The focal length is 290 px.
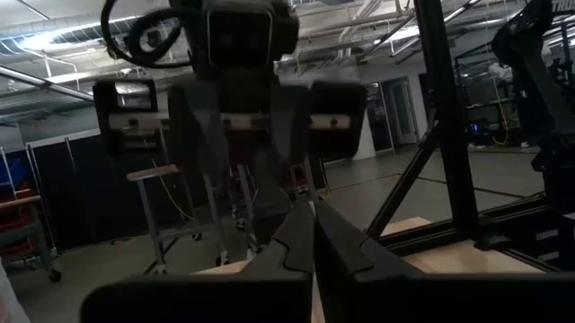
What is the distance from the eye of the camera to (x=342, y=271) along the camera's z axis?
0.067m

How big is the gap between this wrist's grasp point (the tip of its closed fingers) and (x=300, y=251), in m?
0.043

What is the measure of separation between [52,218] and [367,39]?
18.520 feet

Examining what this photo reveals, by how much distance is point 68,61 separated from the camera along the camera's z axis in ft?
13.391

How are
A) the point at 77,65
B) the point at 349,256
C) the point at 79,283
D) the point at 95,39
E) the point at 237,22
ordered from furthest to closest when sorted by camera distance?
the point at 77,65, the point at 95,39, the point at 79,283, the point at 237,22, the point at 349,256

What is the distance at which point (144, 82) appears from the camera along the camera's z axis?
0.191m

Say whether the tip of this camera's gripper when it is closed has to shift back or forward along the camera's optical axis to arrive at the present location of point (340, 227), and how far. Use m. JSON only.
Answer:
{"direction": "back", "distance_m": 0.028}

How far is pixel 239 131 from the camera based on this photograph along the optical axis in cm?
20.9

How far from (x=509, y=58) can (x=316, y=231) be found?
74.9cm

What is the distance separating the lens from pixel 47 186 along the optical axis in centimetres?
403.0

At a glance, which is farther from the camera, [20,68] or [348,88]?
[20,68]

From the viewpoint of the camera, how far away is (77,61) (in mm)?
4120

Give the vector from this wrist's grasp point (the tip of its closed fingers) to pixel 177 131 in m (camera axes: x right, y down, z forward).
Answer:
(-0.080, -0.039, 0.072)

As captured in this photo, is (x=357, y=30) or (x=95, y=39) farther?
(x=357, y=30)

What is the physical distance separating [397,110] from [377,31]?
4.654 feet

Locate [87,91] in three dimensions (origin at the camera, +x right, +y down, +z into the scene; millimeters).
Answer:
(-3090, -1106, 4410)

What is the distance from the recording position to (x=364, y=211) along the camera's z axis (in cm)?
318.6

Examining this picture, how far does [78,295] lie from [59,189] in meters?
2.086

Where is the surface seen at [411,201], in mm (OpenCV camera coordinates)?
(1383, 425, 3292)

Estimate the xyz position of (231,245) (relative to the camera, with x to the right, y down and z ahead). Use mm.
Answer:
(-590, 830, 2959)

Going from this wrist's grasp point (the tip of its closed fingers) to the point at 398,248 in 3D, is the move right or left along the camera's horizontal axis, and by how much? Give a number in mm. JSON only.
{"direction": "right", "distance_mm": 194}

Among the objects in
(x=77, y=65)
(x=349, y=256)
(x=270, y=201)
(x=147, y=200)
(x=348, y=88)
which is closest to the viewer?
(x=349, y=256)

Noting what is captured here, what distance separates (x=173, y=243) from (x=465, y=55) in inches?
216.29

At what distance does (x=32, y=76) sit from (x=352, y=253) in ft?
16.926

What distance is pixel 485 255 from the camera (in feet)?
1.586

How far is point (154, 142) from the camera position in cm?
20.7

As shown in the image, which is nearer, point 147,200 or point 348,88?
point 348,88
